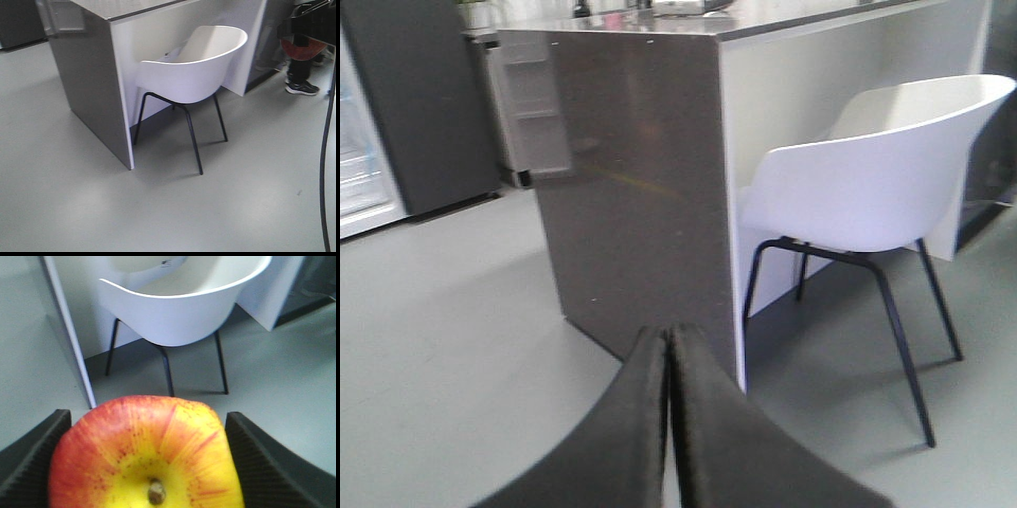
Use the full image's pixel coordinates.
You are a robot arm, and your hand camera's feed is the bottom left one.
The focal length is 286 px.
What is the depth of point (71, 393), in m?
1.457
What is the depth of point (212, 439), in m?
0.098
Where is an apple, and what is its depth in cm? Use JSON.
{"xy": [145, 447], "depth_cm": 9.6}
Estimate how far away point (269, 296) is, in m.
1.661
